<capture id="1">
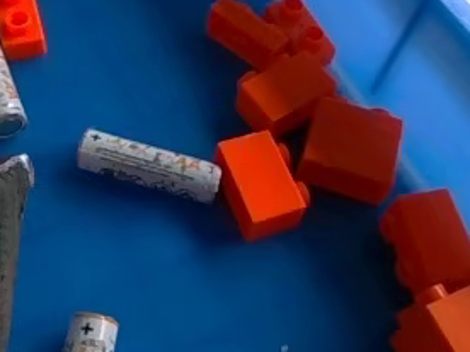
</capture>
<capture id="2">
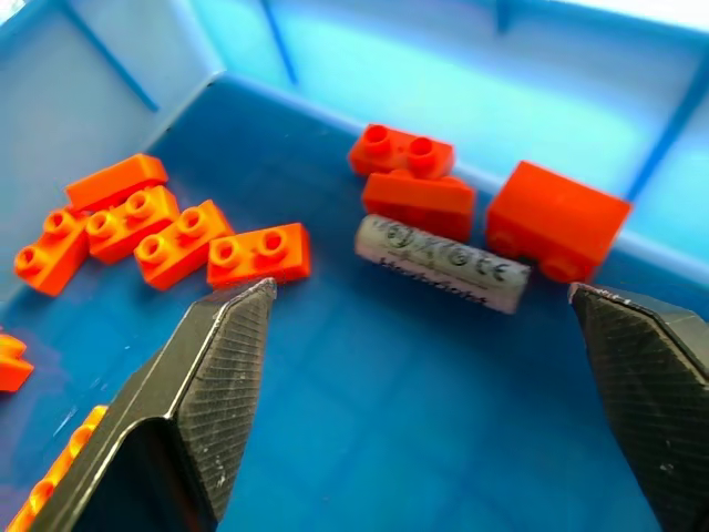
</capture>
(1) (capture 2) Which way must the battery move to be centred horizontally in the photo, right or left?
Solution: left
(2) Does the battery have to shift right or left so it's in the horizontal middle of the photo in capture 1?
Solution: right
